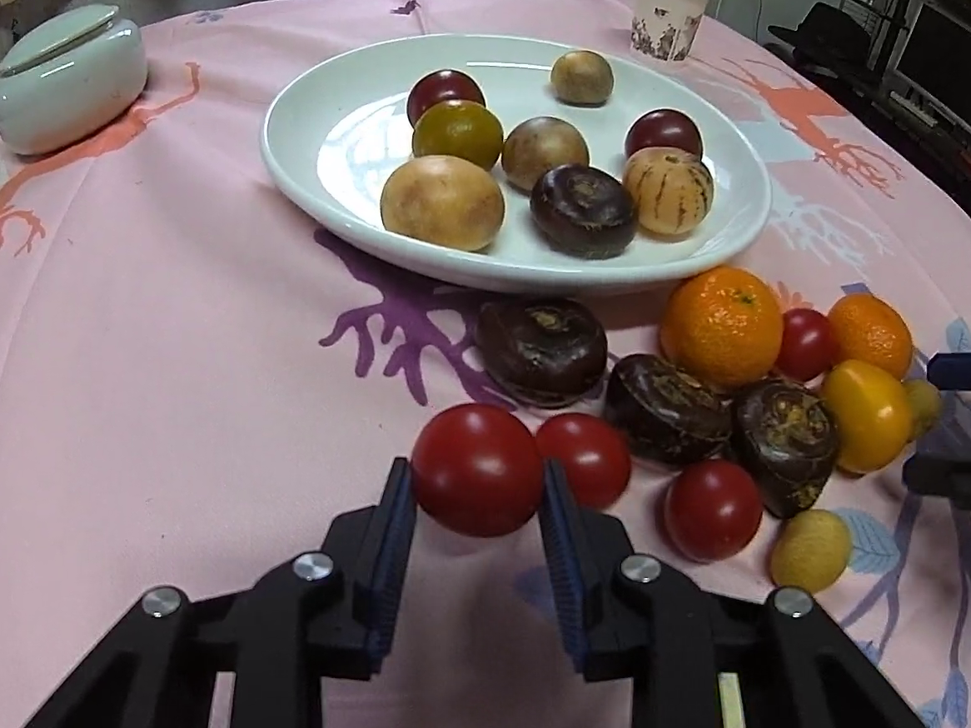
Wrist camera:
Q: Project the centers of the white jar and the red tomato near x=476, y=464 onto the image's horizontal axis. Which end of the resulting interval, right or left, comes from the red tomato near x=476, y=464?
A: right
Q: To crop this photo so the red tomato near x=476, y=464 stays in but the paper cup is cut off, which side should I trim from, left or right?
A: right
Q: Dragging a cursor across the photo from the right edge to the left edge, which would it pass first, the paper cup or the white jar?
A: the paper cup
